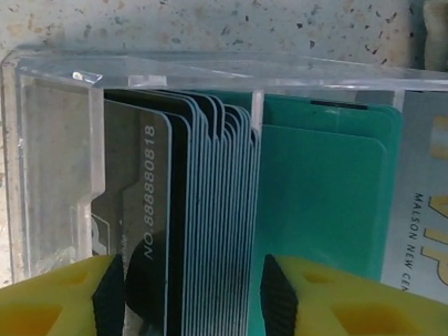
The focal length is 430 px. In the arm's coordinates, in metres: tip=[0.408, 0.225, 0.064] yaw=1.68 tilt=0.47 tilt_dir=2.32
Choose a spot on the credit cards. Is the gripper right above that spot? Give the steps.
Credit cards: at (213, 222)
Going straight down, the gripper lands at: (193, 276)
Offset right in the image: about 0.001 m
Offset up in the image: about 0.016 m
Image right, in the arm's axes = (cos(yaw), sin(yaw)) = (cos(1.68), sin(1.68)) = (-0.109, 0.994)
Image up, in the arm's axes = (-sin(yaw), cos(yaw)) = (-0.994, -0.109)
Move = offset right * image right + offset up * image up = 0.001 * (-0.109, 0.994) + 0.016 * (-0.994, -0.109) = (-0.016, -0.001) m
Goal = tip + move = (0.408, 0.225) + (-0.016, -0.001) = (0.392, 0.224) m
Length of the move = sqrt((-0.016)^2 + (-0.001)^2) = 0.016 m
Lined up (within 0.02 m)? 0.016 < 0.02, so yes
